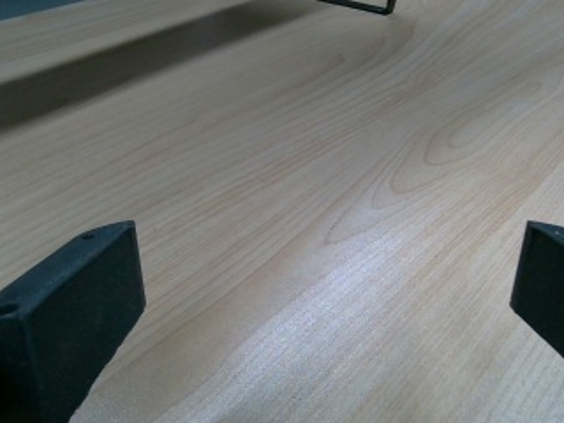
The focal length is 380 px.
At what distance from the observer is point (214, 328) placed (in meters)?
0.161

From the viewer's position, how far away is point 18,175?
0.821ft

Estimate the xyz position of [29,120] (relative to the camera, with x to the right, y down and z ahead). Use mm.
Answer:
(-201, -72, 305)

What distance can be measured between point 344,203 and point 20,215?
0.186 metres

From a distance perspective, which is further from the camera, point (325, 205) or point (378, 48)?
point (378, 48)

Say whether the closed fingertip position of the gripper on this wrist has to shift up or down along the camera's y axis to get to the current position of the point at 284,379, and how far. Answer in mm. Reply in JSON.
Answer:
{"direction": "down", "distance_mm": 56}

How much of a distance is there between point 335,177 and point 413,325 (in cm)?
10.4

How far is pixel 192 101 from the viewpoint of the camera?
1.030 feet

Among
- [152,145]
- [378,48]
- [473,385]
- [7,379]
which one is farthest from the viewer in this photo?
[378,48]

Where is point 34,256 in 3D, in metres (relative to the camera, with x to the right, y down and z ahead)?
(-0.126, 0.023, 0.196)

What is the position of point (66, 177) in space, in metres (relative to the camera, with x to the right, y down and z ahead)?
(-0.138, -0.022, 0.246)

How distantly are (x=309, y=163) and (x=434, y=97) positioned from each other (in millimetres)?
131

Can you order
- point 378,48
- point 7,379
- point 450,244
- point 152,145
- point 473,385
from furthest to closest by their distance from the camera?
point 378,48 → point 152,145 → point 450,244 → point 473,385 → point 7,379

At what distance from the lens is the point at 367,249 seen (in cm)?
19.0

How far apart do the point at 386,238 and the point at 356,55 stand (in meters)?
0.241

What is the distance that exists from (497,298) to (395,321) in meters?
0.047

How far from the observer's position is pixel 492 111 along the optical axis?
28.0 centimetres

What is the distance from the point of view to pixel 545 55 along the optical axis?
34.9cm

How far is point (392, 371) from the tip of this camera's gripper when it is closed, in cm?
6.8

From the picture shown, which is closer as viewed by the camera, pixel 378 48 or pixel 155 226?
pixel 155 226

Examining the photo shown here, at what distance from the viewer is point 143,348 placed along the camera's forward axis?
0.156m

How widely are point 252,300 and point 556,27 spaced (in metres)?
0.453

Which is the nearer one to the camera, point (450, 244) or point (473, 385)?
point (473, 385)

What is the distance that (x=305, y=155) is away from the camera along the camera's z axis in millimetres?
250

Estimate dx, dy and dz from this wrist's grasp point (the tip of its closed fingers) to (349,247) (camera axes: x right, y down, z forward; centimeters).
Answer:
(2.3, 1.0, 7.7)

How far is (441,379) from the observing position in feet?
0.462

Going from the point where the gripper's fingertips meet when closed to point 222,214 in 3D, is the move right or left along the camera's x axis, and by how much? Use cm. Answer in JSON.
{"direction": "left", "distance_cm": 4.4}
